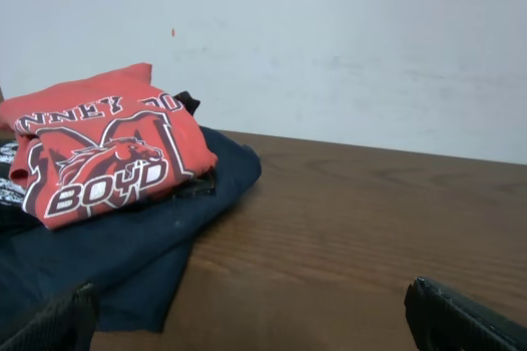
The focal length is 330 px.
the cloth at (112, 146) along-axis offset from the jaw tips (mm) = 192
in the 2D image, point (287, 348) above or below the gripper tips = below
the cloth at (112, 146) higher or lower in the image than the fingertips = higher
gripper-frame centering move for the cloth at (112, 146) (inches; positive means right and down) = [-4.7, 0.9]
